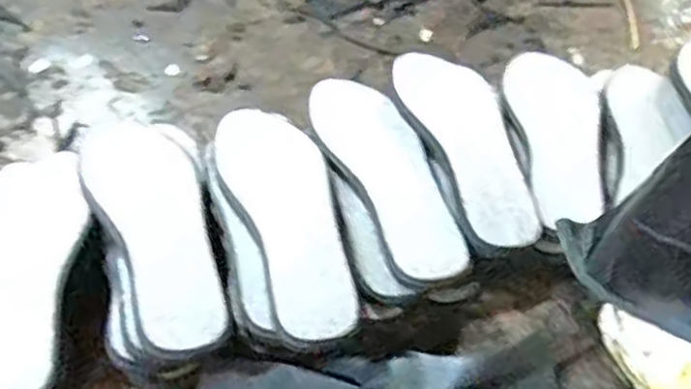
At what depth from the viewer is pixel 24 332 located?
57.7cm

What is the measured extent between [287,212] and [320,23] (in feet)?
1.37

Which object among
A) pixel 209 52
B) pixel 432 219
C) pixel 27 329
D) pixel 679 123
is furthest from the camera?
pixel 209 52

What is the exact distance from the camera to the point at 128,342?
57.0cm

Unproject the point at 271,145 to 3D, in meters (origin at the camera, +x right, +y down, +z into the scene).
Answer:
(-0.069, -0.046, 0.674)

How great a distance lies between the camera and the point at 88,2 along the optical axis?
39.41 inches

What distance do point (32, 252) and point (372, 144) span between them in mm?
317

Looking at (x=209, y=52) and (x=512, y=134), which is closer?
(x=512, y=134)

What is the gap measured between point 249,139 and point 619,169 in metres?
0.36

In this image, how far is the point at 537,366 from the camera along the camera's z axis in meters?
0.62

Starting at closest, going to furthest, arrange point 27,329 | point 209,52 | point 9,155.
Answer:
1. point 27,329
2. point 9,155
3. point 209,52

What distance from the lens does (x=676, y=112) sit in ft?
2.36

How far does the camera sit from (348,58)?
0.93 metres

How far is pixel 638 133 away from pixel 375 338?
32.7 centimetres

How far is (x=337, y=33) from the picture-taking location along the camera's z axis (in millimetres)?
949

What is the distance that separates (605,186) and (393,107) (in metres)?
0.22

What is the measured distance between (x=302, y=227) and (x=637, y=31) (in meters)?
0.60

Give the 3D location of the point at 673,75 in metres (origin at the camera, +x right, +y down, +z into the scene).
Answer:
(0.345, -0.125, 0.759)

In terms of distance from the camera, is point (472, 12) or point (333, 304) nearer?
point (333, 304)

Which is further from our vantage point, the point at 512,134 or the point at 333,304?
the point at 512,134

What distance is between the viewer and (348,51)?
932mm

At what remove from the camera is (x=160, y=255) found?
597 mm

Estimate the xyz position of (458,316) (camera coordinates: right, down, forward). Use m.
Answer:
(0.105, 0.114, 0.674)
